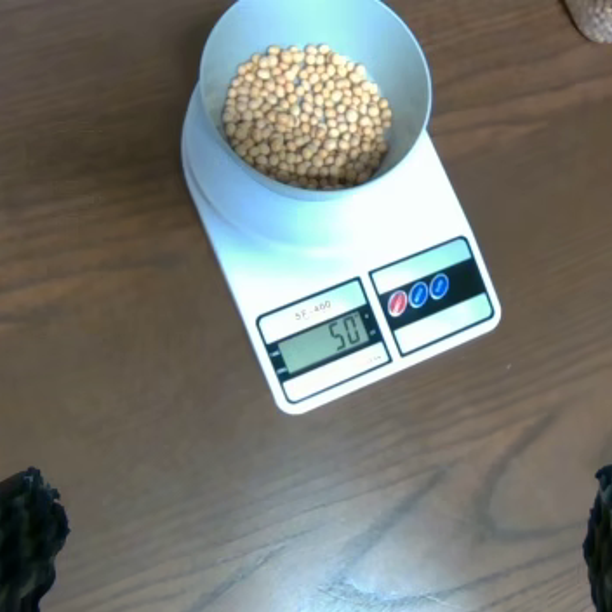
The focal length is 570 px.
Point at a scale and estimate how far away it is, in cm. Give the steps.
Pixel: (357, 279)
Opposite edges: (207, 231), (431, 144)
Span in the image = √((431 − 207)² + (231 − 144)²) = 240 px
True span ≈ 15.0 cm
Depth = focal length × true span / span in the image = 570 × 15.0 / 240 = 35.6 cm
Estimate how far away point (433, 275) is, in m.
0.349
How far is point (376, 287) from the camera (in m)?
0.342
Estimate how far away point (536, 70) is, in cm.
40.6
